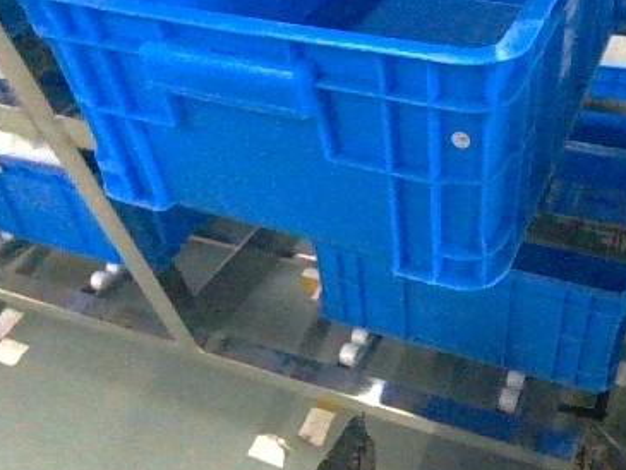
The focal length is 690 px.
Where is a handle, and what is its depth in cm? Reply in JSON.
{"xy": [196, 74], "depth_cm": 37.9}
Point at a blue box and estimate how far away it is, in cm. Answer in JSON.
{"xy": [352, 60], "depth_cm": 35.0}
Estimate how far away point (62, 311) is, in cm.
104.5
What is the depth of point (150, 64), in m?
0.386
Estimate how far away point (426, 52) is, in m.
0.331
